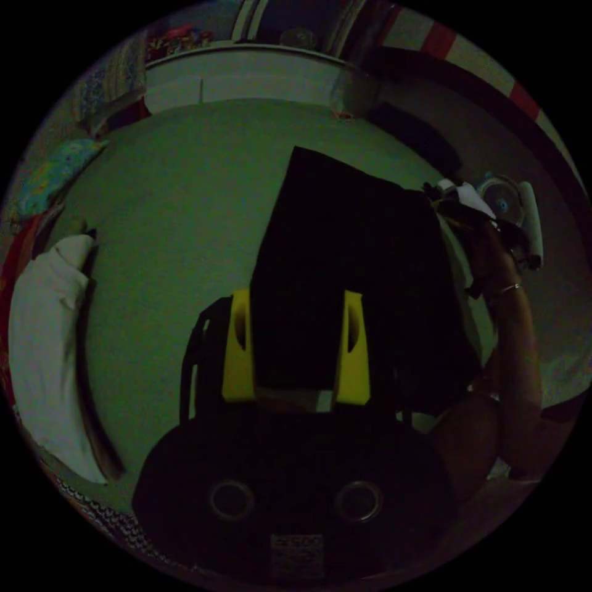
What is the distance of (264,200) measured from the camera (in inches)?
9.51

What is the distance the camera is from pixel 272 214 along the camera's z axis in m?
0.243

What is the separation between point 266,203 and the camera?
0.793 ft

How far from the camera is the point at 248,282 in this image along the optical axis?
0.653 ft
